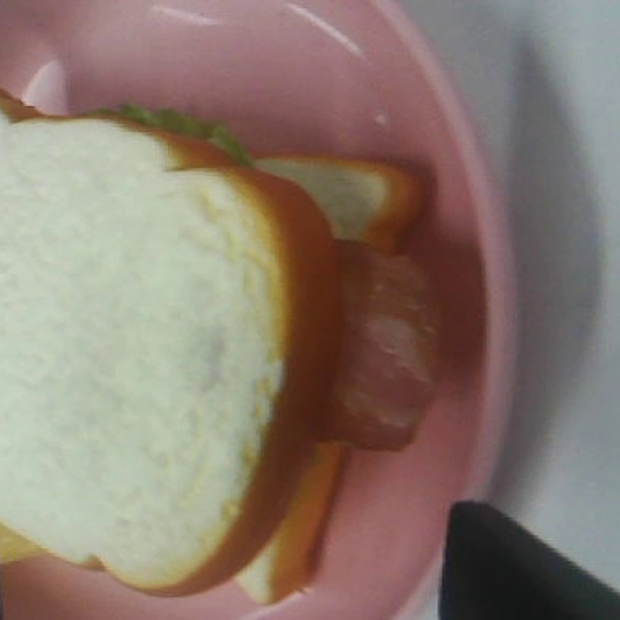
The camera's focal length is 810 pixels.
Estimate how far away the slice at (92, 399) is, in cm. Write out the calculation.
True size ≈ 9.6 cm
Endpoints: (57, 553), (154, 130)
Size in pixels = sqrt((154 - 57)^2 + (553 - 130)^2) = 434 px
Distance = focal length * true size / size in pixels = 810 * 9.6 / 434 = 17.9 cm
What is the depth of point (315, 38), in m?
0.195
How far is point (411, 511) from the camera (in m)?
0.189
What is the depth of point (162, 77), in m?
0.229
